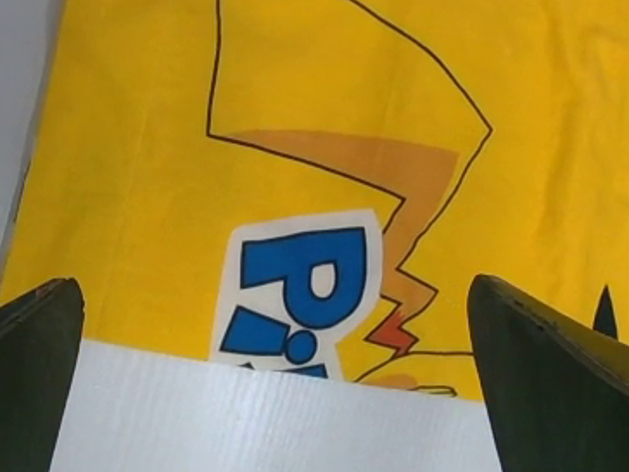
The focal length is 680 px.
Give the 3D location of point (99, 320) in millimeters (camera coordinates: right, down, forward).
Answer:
(-95, 37, 295)

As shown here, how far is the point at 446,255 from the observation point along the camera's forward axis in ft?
1.172

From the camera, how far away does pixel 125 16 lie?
0.905ft

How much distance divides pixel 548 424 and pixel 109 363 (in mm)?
233

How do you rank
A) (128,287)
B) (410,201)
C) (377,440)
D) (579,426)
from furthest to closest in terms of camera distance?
(377,440)
(410,201)
(128,287)
(579,426)

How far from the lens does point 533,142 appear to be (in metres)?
0.367

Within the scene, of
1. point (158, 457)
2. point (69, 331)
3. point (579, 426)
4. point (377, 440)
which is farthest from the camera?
point (377, 440)

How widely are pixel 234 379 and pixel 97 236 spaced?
0.317 ft

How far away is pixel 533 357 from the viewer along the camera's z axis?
0.378 feet

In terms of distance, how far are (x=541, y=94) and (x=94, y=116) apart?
23.2 cm

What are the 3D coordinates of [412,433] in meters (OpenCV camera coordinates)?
(0.052, 0.106, 0.373)

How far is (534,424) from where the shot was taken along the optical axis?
0.116m

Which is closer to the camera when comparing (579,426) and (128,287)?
(579,426)

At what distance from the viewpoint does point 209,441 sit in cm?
32.7

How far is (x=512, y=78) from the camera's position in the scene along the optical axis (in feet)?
1.167

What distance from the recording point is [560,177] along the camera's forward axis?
0.378m

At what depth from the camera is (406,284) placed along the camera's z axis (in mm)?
351

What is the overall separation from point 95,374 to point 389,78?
0.195m

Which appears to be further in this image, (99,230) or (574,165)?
(574,165)

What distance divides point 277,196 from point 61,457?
0.154 metres

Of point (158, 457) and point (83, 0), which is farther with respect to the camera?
point (158, 457)

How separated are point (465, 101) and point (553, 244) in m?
0.100

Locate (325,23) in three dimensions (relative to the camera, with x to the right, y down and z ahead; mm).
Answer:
(5, -99, 312)
